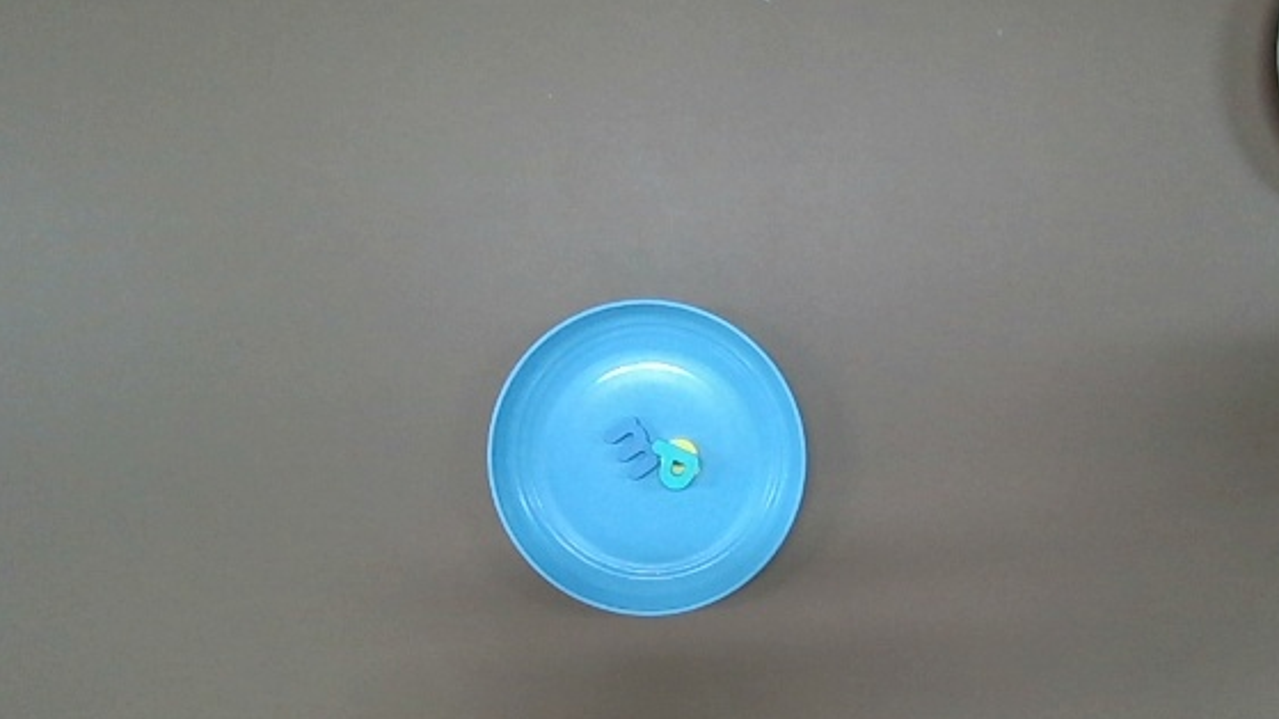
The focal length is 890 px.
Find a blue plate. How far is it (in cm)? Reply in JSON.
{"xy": [646, 447], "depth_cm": 56.6}
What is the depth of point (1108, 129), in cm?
56.2
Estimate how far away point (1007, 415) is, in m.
0.578
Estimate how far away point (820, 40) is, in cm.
55.2
